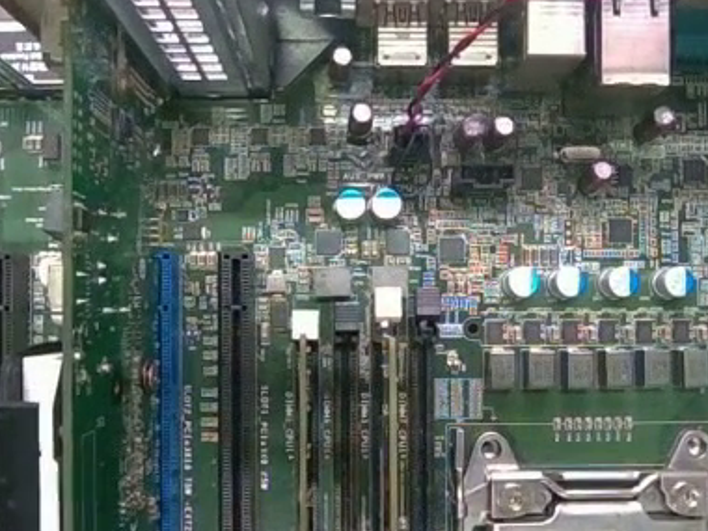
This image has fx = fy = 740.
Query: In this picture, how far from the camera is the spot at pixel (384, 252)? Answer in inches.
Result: Roughly 7.9 inches.
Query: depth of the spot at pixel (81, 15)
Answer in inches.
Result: Roughly 5.3 inches.
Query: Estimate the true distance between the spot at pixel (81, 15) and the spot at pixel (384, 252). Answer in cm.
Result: Roughly 9.7 centimeters.
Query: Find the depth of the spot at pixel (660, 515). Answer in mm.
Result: Roughly 192 millimeters.
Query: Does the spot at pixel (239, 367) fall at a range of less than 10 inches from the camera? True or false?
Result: True.
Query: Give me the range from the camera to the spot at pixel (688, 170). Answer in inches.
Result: Roughly 8.0 inches.
